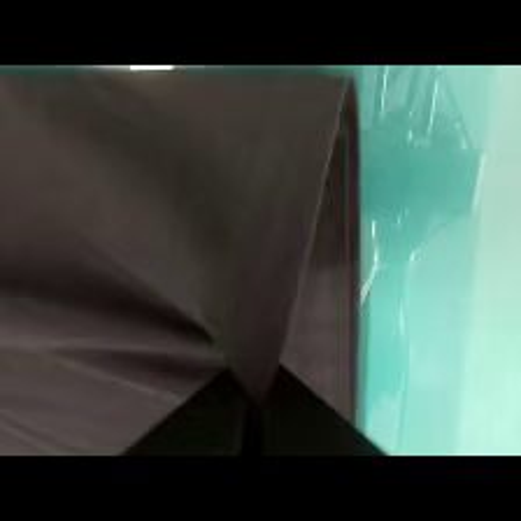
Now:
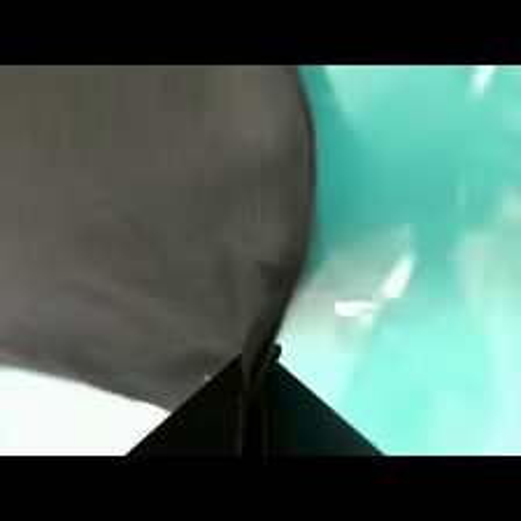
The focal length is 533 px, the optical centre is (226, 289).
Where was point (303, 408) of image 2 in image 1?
on the gripper
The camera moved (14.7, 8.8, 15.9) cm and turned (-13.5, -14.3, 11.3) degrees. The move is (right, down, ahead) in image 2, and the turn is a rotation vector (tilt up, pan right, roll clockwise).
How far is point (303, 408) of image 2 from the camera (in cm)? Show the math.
In image 1: it moves with the camera, so can't triangulate
Depth ≈ 12.7 cm
